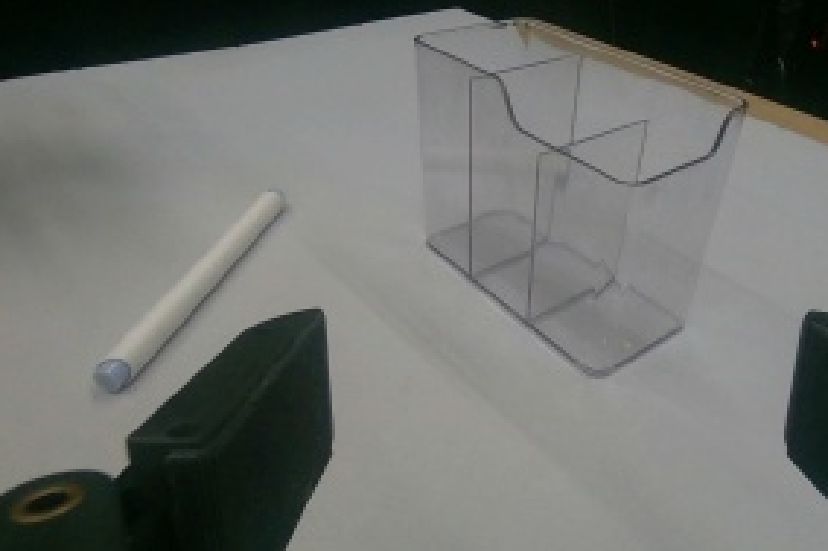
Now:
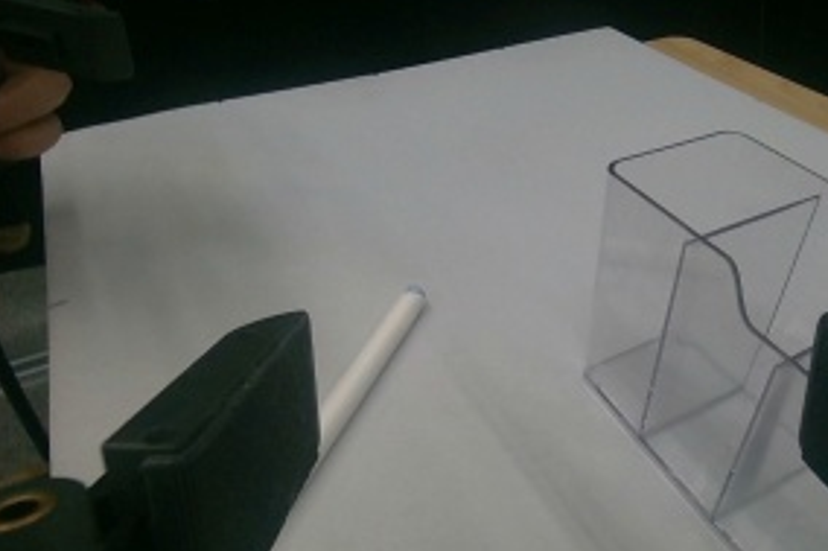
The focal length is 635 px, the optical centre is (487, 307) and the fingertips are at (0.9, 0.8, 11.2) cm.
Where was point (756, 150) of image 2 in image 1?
[537, 26]
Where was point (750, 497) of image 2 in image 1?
[557, 305]
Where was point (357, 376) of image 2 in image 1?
[219, 252]
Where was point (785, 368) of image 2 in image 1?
[552, 156]
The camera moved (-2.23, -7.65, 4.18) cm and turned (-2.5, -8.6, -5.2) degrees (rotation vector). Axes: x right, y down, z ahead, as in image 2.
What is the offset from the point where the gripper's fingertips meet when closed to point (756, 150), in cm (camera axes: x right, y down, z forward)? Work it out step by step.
Match in image 1: (537, 26)
Lens distortion: small
Without the rotation = (537, 26) rotated by (2.5, 8.6, 5.2) degrees = (665, -6)
Shift in y = -6 - 150 = -156 px
Pixels from centre = -6 - 307 = -313 px
Depth = (focal length * move down - pixels from centre * move ahead) / shift = (635 * (-7.65) - (-313) * 4.18) / (-156) = (-4857.75 - (-1308.34)) / (-156) = -3549.41 / (-156) = 22.8 cm
Right of the camera = (x - centre x) * depth / focal length = (756 - 487) * 22.8 / 635 = 9.7 cm
Down from the camera = (y - centre y) * depth / focal length = (150 - 307) * 22.8 / 635 = -5.6 cm
From the fingertips = (right, down, depth) - fingertips = (9.7, -5.6, 22.8) - (0.9, 0.8, 11.2) = (8.8, -6.4, 11.6) cm
Is that point where the fingertips would close? no
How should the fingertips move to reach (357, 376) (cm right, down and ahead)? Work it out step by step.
Match in image 1: (219, 252)
Lens distortion: small
Without the rotation = (219, 252) rotated by (2.5, 8.6, 5.2) degrees = (331, 208)
Shift in y = 208 - 376 = -168 px
Pixels from centre = 208 - 307 = -99 px
Depth = (focal length * move down - pixels from centre * move ahead) / shift = (635 * (-7.65) - (-99) * 4.18) / (-168) = (-4857.75 - (-413.82)) / (-168) = -4443.93 / (-168) = 26.5 cm
Right of the camera = (x - centre x) * depth / focal length = (357 - 487) * 26.5 / 635 = -5.4 cm
Down from the camera = (y - centre y) * depth / focal length = (376 - 307) * 26.5 / 635 = 2.9 cm
From the fingertips = (right, down, depth) - fingertips = (-5.4, 2.9, 26.5) - (0.9, 0.8, 11.2) = (-6.3, 2.1, 15.3) cm
Is that point where the fingertips would close? no
